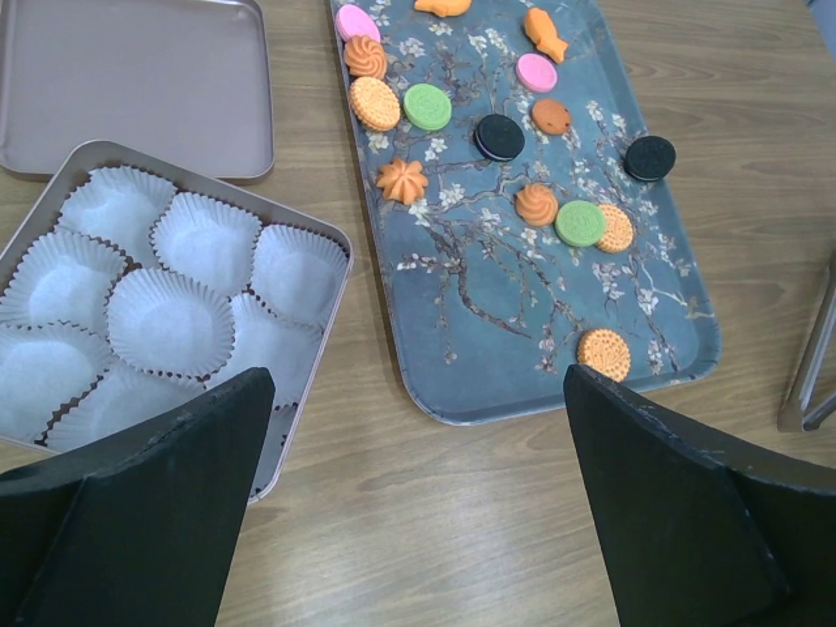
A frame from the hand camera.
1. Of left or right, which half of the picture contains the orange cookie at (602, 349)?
right
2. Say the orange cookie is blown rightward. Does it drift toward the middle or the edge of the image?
the edge
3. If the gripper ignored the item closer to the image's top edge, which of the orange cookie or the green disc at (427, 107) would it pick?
the orange cookie
